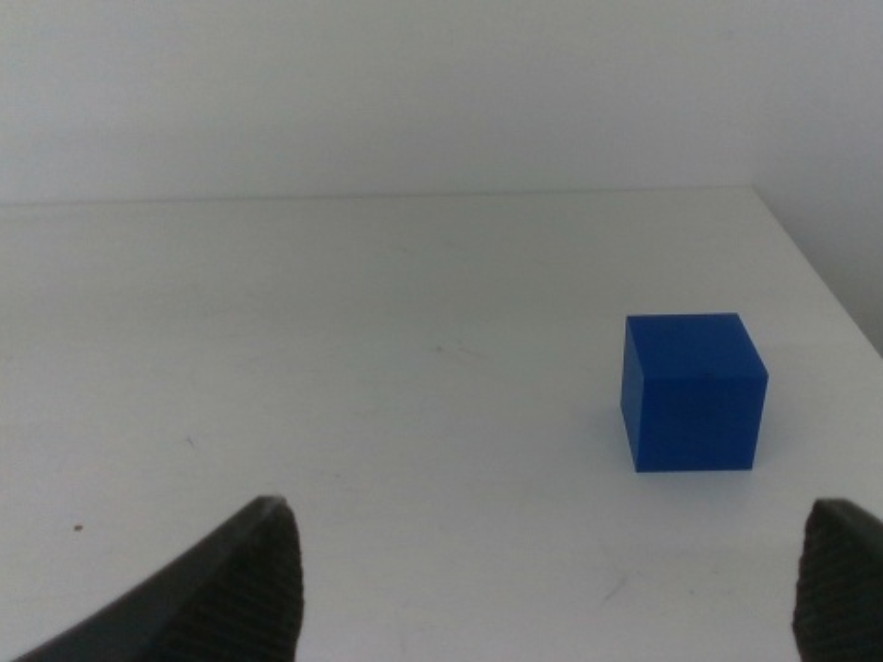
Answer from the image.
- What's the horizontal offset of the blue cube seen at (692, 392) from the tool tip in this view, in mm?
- Probably 67 mm to the right.
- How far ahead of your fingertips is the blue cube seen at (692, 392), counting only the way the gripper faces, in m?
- 0.212 m from the fingertips.
